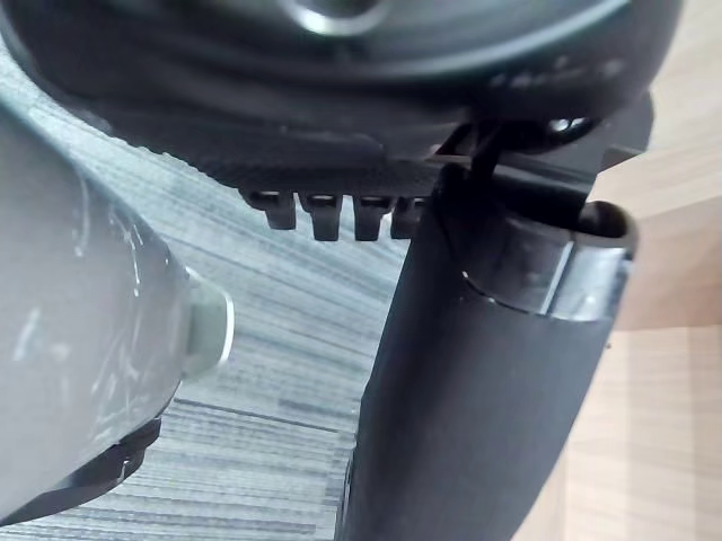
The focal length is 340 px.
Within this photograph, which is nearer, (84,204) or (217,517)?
(84,204)

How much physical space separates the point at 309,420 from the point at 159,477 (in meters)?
0.186

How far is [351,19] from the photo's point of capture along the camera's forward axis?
0.110ft

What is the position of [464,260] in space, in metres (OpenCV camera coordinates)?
(0.011, -0.003, 0.042)

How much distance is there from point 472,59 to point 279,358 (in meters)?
0.486

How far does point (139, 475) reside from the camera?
1.247 feet

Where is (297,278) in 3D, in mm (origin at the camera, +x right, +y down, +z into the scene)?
(-118, -15, 516)

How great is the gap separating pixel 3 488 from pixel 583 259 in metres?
0.114

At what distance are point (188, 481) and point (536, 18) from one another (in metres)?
0.509

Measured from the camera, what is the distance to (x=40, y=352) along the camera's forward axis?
68 millimetres

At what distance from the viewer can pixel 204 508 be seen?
1.338 ft

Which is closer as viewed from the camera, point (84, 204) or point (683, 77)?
point (84, 204)

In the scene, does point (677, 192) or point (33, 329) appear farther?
point (677, 192)

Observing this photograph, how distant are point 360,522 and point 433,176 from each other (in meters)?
0.077

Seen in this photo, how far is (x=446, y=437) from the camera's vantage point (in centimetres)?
4.6

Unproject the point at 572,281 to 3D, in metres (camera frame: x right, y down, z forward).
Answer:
(0.022, -0.001, 0.038)

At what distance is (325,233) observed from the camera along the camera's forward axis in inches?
7.10

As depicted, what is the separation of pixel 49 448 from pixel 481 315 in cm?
9.9

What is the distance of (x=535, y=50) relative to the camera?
0.036 m

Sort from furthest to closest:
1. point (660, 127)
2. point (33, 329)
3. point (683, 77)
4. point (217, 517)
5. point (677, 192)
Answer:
point (217, 517), point (677, 192), point (660, 127), point (683, 77), point (33, 329)

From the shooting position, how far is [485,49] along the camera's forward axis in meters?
0.036

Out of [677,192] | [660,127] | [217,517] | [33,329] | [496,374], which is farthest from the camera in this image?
[217,517]

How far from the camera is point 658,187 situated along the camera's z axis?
339mm
